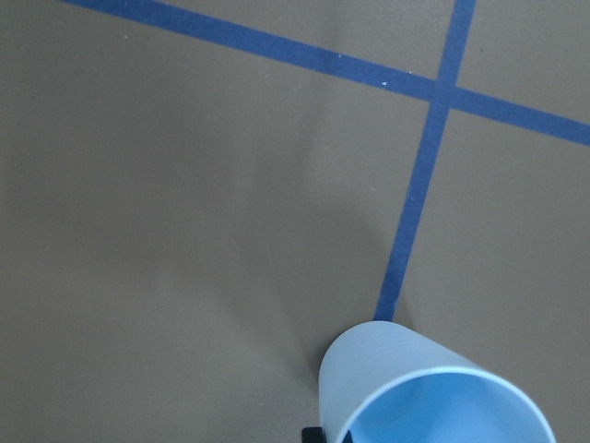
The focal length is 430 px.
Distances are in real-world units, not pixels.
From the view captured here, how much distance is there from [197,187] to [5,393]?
12.8 centimetres

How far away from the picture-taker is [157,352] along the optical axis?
19.9cm

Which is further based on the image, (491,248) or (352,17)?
(491,248)

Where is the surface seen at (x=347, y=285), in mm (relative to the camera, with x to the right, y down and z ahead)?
(25, 30, 207)

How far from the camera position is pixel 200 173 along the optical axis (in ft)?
0.621

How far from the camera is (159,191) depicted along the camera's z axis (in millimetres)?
188

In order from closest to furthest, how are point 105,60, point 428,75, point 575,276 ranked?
point 105,60, point 428,75, point 575,276

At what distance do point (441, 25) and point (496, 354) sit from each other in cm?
16.7

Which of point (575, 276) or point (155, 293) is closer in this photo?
point (155, 293)

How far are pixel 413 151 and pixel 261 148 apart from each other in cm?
7.2

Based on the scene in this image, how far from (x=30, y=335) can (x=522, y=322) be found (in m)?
0.240

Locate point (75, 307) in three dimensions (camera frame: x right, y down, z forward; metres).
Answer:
(-0.098, 0.038, 0.191)

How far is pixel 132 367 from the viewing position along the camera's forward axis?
0.652 ft

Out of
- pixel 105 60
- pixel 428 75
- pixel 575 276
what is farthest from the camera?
pixel 575 276

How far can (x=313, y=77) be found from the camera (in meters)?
0.190

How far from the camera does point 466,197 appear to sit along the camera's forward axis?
0.209 meters

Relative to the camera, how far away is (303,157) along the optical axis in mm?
195

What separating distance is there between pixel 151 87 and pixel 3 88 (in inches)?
2.31

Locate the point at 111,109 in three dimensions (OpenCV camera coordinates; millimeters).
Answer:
(-77, -48, 180)

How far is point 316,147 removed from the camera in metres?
0.195

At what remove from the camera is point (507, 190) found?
0.212 metres

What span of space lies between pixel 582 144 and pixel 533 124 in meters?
0.030
